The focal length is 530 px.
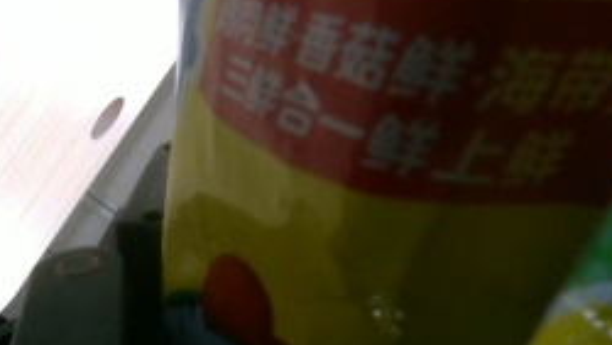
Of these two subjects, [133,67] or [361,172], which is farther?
[133,67]

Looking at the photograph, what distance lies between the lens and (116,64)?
44.9 cm

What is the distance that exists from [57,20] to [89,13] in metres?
0.035

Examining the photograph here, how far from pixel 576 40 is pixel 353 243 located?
0.029m

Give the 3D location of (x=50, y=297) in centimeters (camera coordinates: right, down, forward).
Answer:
(-3.2, 1.6, 6.5)

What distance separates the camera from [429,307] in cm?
6.2

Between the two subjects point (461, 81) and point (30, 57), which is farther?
point (30, 57)

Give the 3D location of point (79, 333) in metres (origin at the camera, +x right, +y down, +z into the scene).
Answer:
(-0.026, 0.018, 0.060)

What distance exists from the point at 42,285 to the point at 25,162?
38.0 centimetres

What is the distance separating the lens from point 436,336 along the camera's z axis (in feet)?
0.208

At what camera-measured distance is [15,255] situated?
0.506 meters

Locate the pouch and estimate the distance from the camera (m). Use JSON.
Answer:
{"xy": [429, 91], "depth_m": 0.052}

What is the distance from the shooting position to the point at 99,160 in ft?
1.853

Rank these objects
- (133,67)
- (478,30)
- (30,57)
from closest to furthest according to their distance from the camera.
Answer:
(478,30) < (30,57) < (133,67)

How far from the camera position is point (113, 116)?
0.525 m

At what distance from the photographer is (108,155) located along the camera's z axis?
0.584m

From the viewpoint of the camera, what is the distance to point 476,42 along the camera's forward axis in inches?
1.96

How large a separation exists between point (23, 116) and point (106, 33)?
0.091 m
